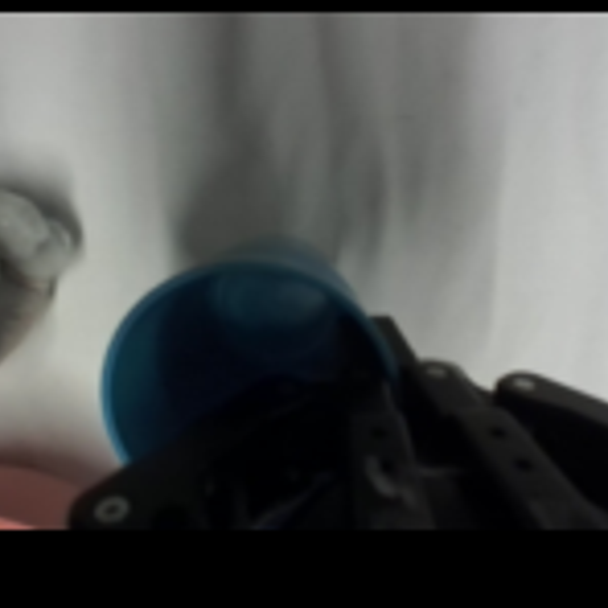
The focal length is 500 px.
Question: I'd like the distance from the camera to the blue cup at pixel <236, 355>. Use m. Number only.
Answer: 0.193

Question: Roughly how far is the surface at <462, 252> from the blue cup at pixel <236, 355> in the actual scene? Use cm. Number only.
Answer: 11.5

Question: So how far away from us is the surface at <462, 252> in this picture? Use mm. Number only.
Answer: 232

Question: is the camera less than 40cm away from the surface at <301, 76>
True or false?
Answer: True.

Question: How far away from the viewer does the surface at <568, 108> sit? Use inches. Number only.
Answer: 8.6

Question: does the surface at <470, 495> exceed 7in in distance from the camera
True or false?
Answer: False.

